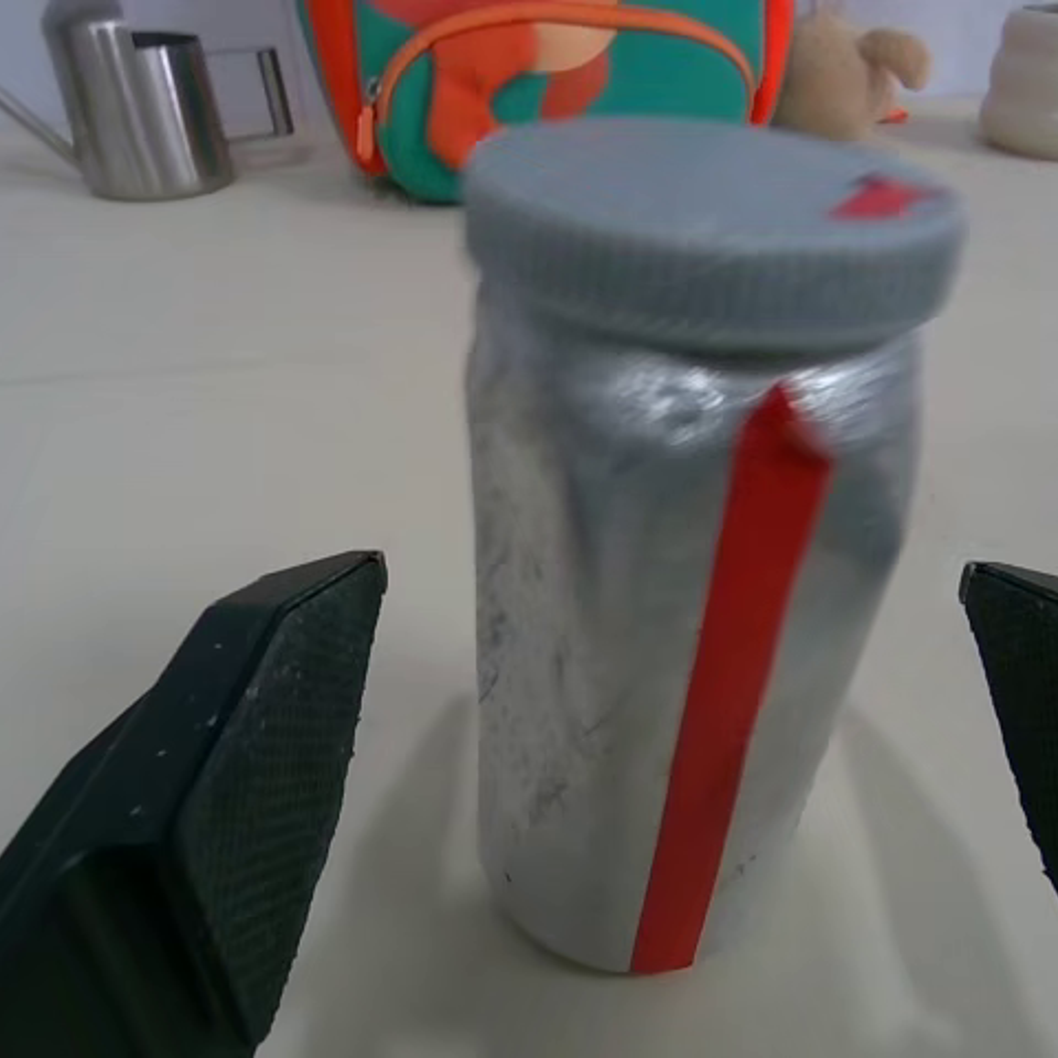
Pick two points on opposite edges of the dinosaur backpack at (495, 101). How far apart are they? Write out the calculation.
True span ≈ 24.2 cm
Edge pixels: (329, 101), (774, 101)
Apparent span = 774 − 329 = 445 px
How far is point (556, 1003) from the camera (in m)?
0.12
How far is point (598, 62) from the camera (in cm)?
42.8
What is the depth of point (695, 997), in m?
0.12
